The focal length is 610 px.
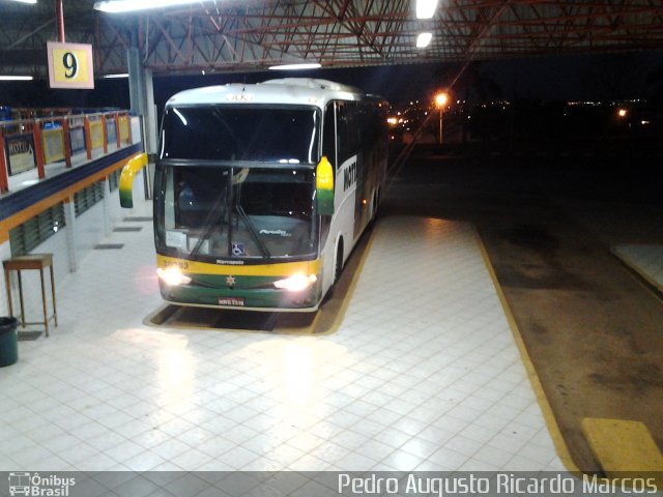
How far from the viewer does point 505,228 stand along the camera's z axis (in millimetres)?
17125

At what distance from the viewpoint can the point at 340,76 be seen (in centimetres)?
3959

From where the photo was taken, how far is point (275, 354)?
8.30 meters

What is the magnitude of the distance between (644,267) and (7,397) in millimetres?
11651

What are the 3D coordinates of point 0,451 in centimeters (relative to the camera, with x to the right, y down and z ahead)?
(-322, 198, 590)

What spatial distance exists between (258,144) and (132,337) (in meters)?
3.36

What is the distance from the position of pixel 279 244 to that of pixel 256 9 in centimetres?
1357

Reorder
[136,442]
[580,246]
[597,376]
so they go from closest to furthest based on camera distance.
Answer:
1. [136,442]
2. [597,376]
3. [580,246]

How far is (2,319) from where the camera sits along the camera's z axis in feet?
26.0

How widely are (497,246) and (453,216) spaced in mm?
3791

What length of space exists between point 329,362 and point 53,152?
6624mm

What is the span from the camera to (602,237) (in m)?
15.8

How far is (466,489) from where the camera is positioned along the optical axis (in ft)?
17.7

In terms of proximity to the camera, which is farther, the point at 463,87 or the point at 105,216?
the point at 463,87

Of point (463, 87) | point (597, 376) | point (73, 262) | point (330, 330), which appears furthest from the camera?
point (463, 87)

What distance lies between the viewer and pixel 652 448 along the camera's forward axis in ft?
19.4

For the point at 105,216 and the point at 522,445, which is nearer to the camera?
the point at 522,445

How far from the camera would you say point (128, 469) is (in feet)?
18.4

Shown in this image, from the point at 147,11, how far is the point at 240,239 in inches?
429

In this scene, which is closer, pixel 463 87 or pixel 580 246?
pixel 580 246

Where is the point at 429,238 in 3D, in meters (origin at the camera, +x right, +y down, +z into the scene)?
(2.52, -0.25, 15.62)

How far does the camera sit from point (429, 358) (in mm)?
8203

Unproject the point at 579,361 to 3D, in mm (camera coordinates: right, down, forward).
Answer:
(3378, 1544, 8258)
